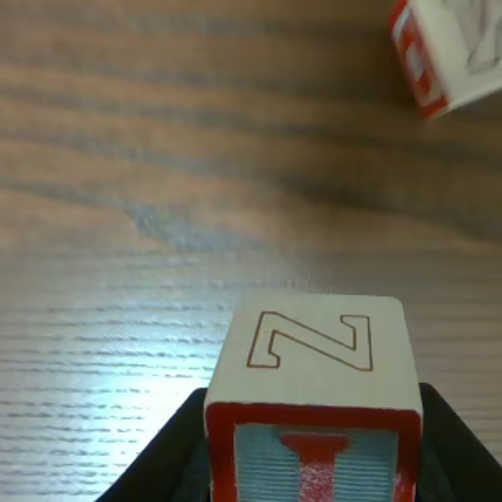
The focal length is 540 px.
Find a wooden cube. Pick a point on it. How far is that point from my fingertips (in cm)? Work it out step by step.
Where the fingertips would meet: pixel (302, 428), depth ≈ 9.5 cm
Wooden cube: pixel (313, 401), depth ≈ 7.4 cm
Ahead = object depth - fingertip depth = 7.4 - 9.5 = -2.1 cm
Right of the fingertips ≈ 0.2 cm
Down from the fingertips ≈ -1.1 cm
Straight-line distance = √(ahead² + right² + down²) = √((-2.1)² + 0.2² + (-1.1)²) = 2.4 cm
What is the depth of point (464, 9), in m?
0.119
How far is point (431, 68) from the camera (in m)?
0.124
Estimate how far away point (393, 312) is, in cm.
9.6
